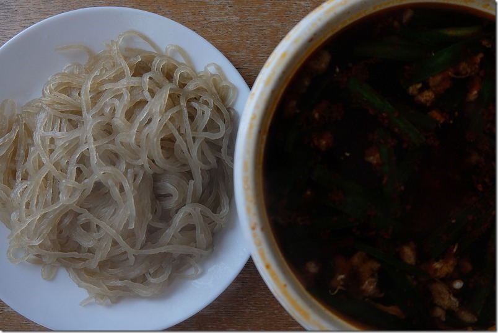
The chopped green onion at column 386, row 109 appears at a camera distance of 298 mm.
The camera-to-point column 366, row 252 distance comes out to 305 mm.
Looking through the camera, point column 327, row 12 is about 279 mm away.
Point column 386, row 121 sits 298 mm from the camera.
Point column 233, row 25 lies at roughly 402 mm from the camera.
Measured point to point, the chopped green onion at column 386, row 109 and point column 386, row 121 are 6 mm apart.
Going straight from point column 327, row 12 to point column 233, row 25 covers 135 mm.
